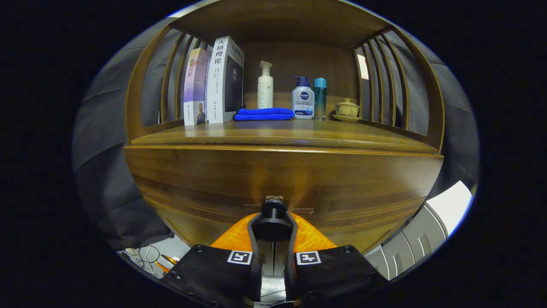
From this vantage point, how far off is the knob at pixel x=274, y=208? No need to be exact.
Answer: The estimated depth of the knob at pixel x=274, y=208 from the camera is 13 centimetres.
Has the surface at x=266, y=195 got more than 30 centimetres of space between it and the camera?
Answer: No.
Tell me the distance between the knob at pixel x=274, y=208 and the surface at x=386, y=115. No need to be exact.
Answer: The direct distance between the knob at pixel x=274, y=208 and the surface at x=386, y=115 works out to 37 centimetres.
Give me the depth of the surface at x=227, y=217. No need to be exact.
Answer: The camera is separated from the surface at x=227, y=217 by 15 centimetres.
